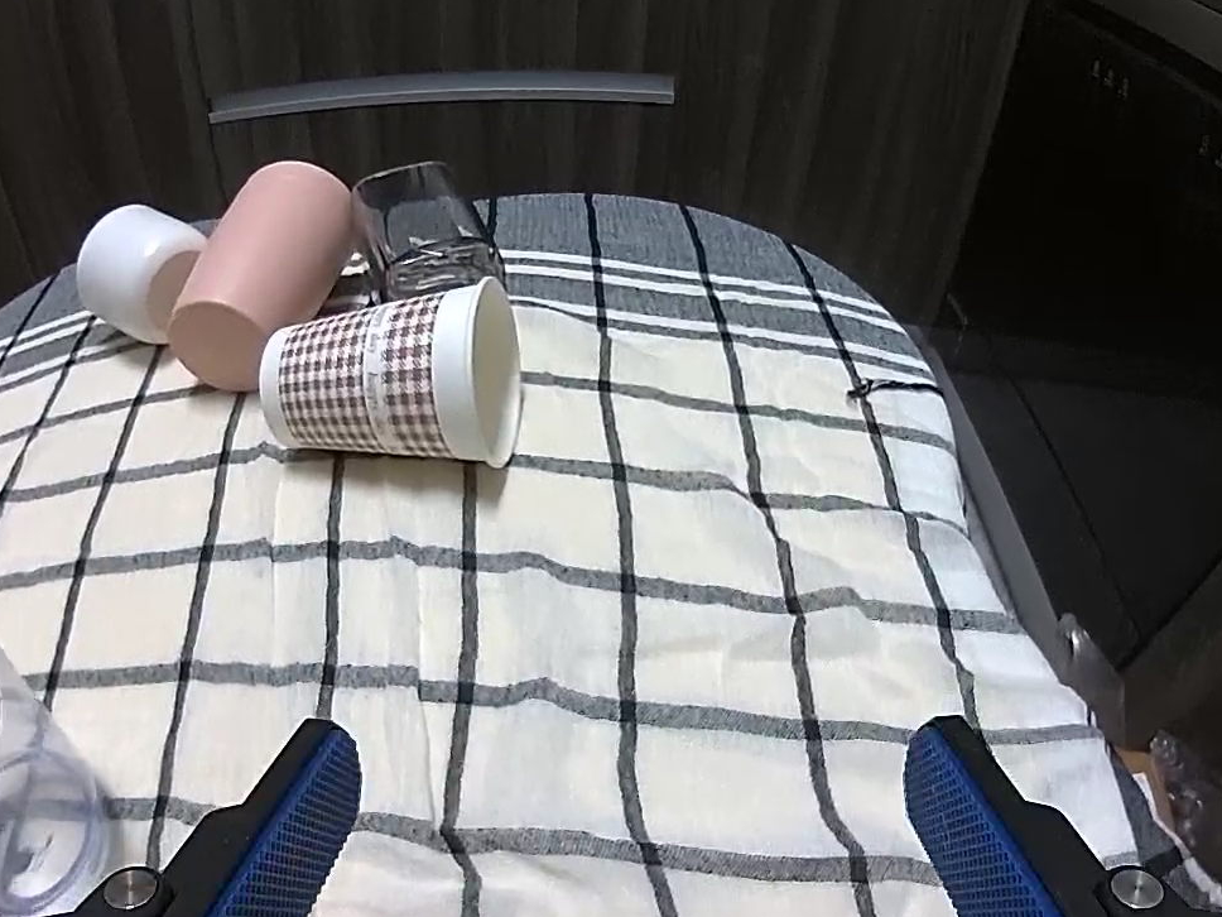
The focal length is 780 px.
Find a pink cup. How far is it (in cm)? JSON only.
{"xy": [265, 273], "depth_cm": 30.7}
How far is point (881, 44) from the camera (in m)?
0.765
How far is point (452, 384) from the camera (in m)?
0.261
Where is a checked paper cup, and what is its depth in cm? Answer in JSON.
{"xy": [413, 375], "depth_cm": 26.3}
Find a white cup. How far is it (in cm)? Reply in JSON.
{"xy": [139, 255], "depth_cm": 31.5}
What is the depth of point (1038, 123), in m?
0.711
